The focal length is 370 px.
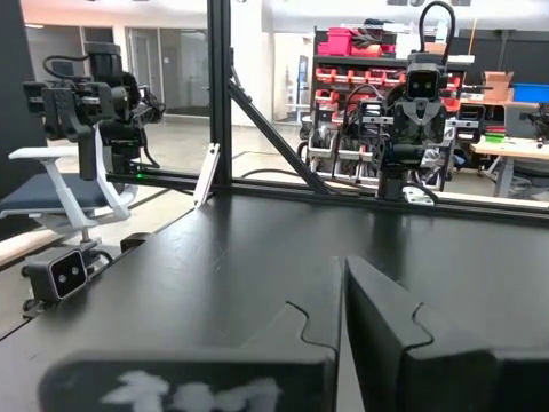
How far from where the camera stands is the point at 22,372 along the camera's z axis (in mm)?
315

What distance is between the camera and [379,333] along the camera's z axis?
0.228ft

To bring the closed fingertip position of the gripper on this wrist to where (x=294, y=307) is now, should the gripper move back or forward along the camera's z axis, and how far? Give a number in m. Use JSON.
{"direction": "back", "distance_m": 0.035}

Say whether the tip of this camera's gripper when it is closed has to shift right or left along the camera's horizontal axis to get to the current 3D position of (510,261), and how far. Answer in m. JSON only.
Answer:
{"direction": "right", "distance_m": 0.328}

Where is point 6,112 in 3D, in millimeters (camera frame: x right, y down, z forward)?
(-1543, -538, 2261)

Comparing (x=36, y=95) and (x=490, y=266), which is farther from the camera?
(x=36, y=95)

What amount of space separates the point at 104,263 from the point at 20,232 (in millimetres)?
2403

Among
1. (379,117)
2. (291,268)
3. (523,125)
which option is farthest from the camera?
(523,125)

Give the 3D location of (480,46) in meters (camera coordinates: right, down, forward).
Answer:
(2.199, -1.699, 3.762)

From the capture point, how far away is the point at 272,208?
71.3 centimetres

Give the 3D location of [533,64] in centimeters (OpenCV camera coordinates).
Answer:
(267.8, -146.2, 360.2)

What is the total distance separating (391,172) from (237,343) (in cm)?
49.1

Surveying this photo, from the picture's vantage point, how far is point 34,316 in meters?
0.39

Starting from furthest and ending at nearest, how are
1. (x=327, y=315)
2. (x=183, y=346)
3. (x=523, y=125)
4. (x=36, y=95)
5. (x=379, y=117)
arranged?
(x=523, y=125) → (x=36, y=95) → (x=379, y=117) → (x=183, y=346) → (x=327, y=315)

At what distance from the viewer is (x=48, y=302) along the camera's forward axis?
1.347 ft

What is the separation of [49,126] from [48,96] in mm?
50

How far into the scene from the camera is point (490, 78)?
11.436 feet

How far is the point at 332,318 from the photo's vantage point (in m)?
0.07

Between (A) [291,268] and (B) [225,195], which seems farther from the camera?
(B) [225,195]

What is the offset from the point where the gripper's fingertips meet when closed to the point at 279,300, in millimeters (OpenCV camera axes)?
(-13, 88, 315)

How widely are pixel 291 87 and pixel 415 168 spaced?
4.17m

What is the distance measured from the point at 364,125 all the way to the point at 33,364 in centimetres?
52.6

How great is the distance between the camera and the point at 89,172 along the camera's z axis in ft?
2.42

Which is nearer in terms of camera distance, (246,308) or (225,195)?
(246,308)

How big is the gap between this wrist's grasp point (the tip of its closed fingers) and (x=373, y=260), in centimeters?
43.0

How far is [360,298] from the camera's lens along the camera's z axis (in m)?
0.08

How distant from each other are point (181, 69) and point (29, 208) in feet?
10.76
